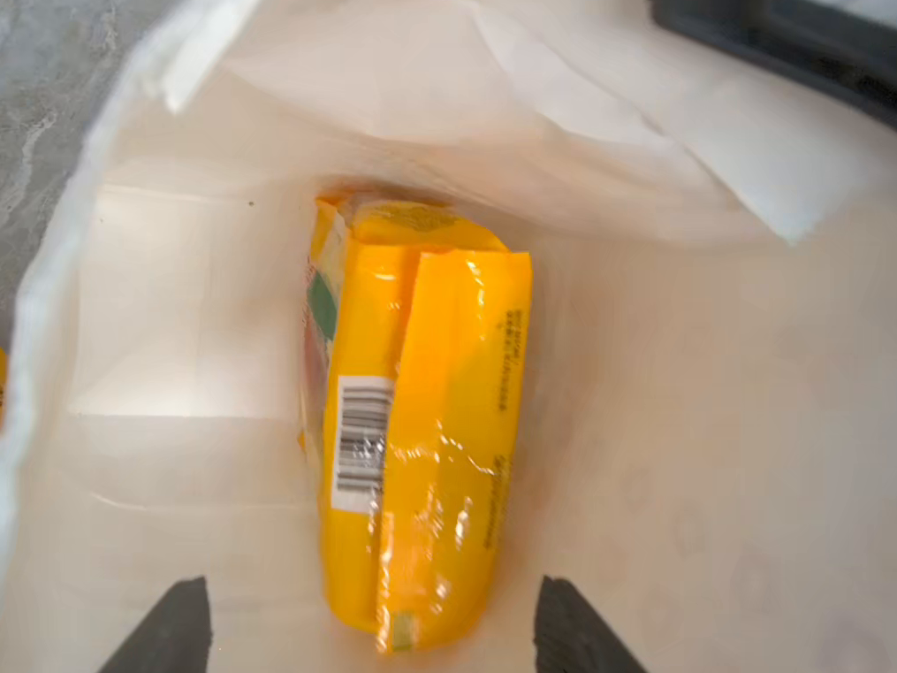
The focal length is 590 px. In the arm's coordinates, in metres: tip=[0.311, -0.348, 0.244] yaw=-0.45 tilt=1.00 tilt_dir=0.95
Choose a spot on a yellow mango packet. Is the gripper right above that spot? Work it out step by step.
Yellow mango packet: pixel (404, 372)
Where the gripper would land: (238, 624)
Offset right in the image ≈ 0.024 m
Offset up in the image ≈ 0.055 m
Image right, in the arm's axes = (cos(yaw), sin(yaw)) = (cos(-0.45), sin(-0.45)) = (0.900, -0.435)
Image up, in the arm's axes = (-sin(yaw), cos(yaw)) = (0.435, 0.900)
Move = offset right × image right + offset up × image up = 0.024 × (0.900, -0.435) + 0.055 × (0.435, 0.900) = (0.046, 0.039) m
Goal = tip + move = (0.311, -0.348) + (0.046, 0.039) = (0.357, -0.309) m
Distance to move = √(0.046² + 0.039²) = 0.060 m
Lined up (within 0.02 m)? 0.060 ≥ 0.02, so no
